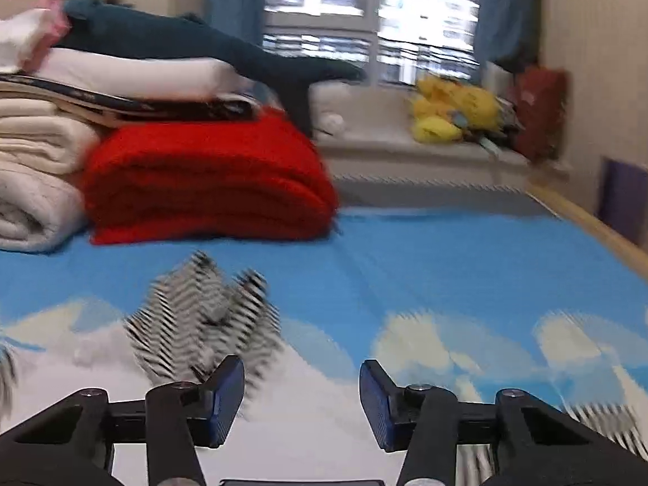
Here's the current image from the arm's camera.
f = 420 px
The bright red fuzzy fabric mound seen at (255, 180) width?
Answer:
about 24.7 cm
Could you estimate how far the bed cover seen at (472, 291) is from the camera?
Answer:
about 74.7 cm
